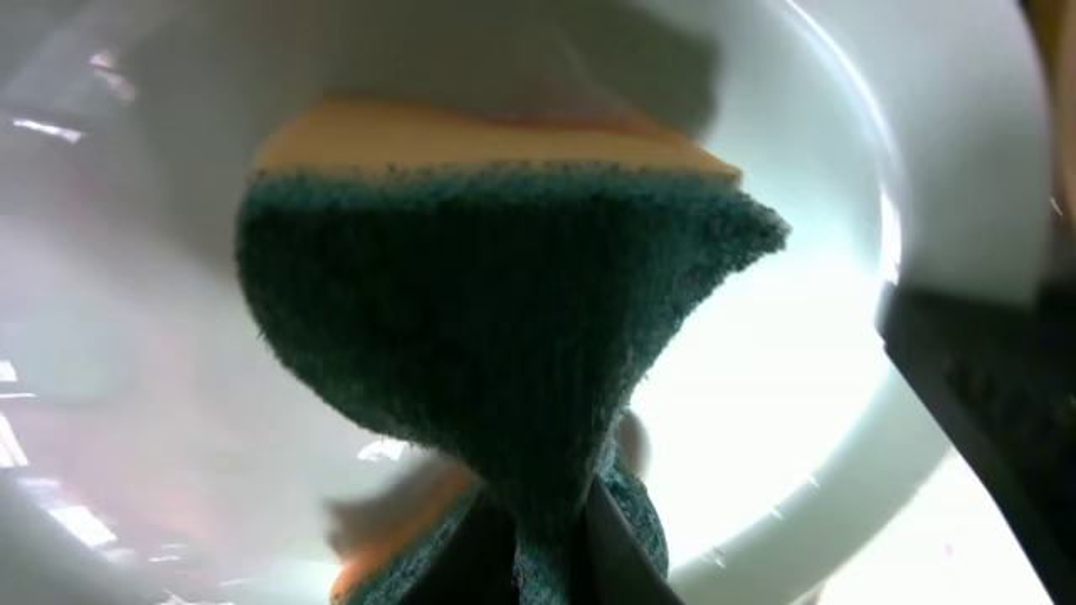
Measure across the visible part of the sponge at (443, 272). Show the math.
True size: about 6.1 cm
Opposite edges: (259, 161), (633, 388)
Size in pixels = sqrt((633 - 259)^2 + (388 - 161)^2) = 437 px
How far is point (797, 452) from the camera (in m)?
0.140
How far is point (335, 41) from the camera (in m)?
0.074
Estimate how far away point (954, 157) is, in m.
0.098
